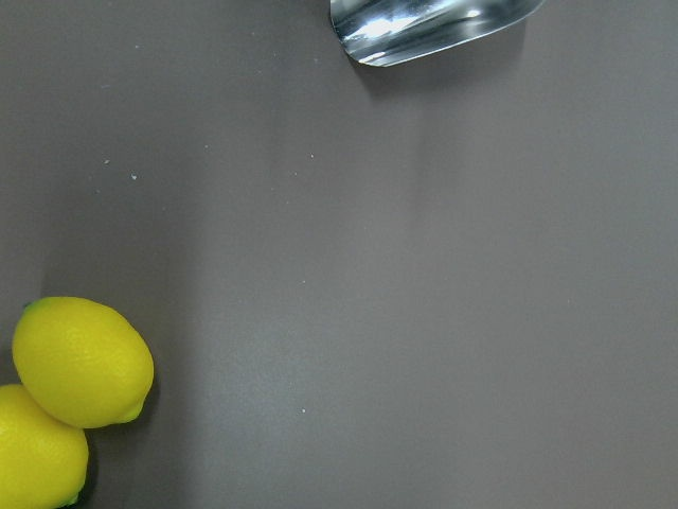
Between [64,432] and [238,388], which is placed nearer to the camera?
[64,432]

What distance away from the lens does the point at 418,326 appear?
1.152 feet

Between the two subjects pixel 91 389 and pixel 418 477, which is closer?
pixel 91 389

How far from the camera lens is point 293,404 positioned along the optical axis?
34.8cm

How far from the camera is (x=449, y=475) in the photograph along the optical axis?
366mm

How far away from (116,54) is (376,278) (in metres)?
0.224

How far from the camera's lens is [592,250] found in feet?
1.174

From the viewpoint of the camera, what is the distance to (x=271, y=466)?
35.1 cm

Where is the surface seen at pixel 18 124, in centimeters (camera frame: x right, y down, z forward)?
(-20.4, -8.1, 30.9)

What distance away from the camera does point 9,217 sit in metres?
0.315

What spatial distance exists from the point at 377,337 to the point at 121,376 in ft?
0.548

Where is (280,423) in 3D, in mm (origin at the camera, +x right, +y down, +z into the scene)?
(-43, 121, 349)

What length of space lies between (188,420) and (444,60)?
30.3cm

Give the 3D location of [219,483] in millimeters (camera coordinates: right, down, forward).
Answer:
(-86, 164, 349)

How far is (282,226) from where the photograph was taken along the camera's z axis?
0.333 m

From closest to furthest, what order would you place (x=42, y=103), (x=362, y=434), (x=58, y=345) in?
(x=58, y=345) → (x=42, y=103) → (x=362, y=434)

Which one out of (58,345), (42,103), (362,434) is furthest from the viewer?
(362,434)

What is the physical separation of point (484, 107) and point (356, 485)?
285 mm

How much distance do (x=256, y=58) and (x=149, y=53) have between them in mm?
68

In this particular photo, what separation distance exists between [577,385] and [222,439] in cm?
26.5

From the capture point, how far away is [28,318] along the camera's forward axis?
0.925 ft

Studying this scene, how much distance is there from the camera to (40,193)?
31.5cm

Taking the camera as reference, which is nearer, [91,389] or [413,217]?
[91,389]
